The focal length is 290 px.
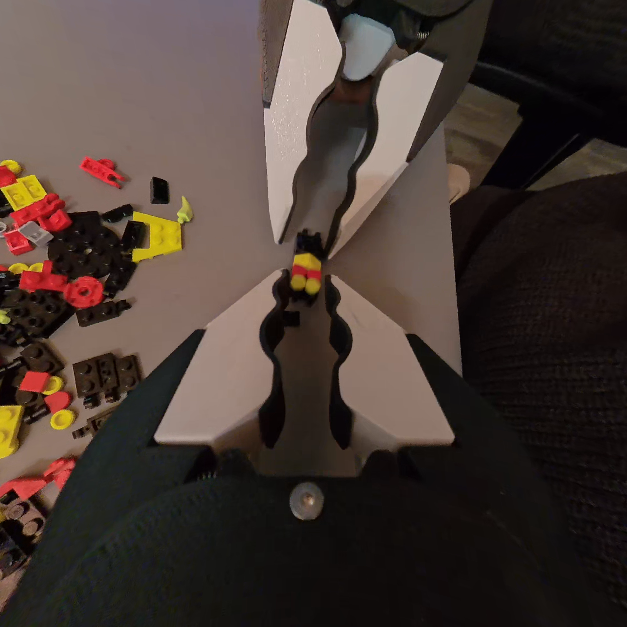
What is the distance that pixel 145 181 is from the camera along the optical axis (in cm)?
17.1

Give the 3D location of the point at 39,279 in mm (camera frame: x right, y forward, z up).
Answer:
(-127, 132, 16)

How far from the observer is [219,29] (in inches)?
9.01

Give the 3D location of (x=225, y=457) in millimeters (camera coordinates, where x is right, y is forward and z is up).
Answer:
(-18, 61, -30)

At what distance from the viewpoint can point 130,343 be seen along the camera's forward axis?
0.14 meters

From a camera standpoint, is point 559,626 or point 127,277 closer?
point 559,626

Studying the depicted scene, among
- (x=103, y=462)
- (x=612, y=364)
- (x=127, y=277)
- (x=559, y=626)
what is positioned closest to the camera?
(x=559, y=626)

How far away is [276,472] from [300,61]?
0.19m

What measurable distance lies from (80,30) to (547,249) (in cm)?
34.1

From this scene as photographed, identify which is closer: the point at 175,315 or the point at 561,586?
the point at 561,586

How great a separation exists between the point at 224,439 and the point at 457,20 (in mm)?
179

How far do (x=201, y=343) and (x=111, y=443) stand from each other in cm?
3.4

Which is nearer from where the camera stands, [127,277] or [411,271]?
[127,277]

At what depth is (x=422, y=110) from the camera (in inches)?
5.17

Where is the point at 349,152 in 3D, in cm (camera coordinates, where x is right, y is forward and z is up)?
(2.9, 22.1, 12.6)

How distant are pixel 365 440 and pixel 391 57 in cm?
19.1

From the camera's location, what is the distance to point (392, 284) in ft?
0.63

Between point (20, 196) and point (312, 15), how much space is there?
165 millimetres

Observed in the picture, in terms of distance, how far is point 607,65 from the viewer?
219mm

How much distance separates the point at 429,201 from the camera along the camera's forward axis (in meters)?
0.23

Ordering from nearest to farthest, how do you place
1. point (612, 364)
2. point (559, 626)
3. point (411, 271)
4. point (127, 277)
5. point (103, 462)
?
point (559, 626), point (103, 462), point (612, 364), point (127, 277), point (411, 271)

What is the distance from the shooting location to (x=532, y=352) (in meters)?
0.14

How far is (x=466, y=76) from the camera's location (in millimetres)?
127
